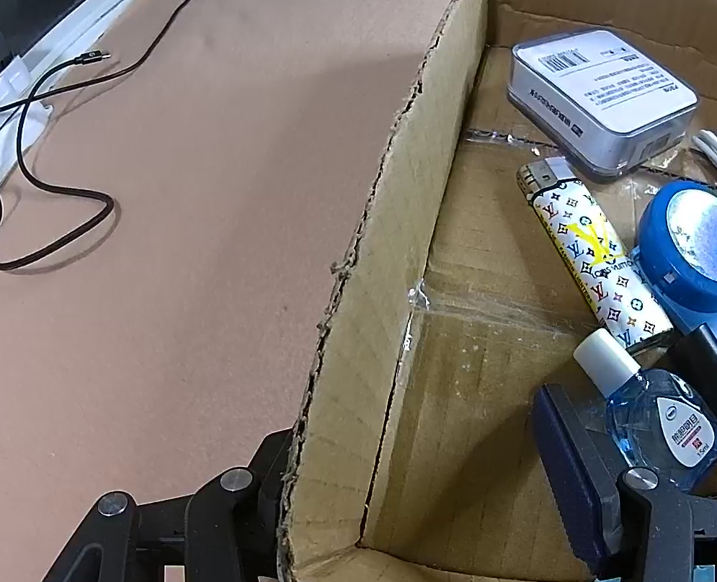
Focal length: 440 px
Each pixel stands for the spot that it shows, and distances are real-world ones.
[request] Find the distance between the spot at (320,70) and the spot at (88,88).
[reply] Approximately 20cm
[request] Determine whether the spot at (320,70) is positioned farther from the camera than the spot at (504,349). Write 1 for yes and 0 for no.
[reply] 1
[request] What distance separates the spot at (168,271) from the spot at (434,79)?
[reply] Approximately 13cm
[request] Is the spot at (168,271) further back in the scene than the spot at (176,377)? Write 1 for yes and 0 for no.
[reply] 1
[request] I want to know how far the spot at (88,88) is from the camera.
[reply] Approximately 27cm
[request] Distance of the spot at (434,79) from the lens?
[reply] Approximately 12cm
[request] What is the distance between the spot at (504,349) and the spot at (176,377), measured point to point?
[reply] Approximately 11cm
[request] Estimate the camera's range to the spot at (398,47).
[reply] Approximately 23cm
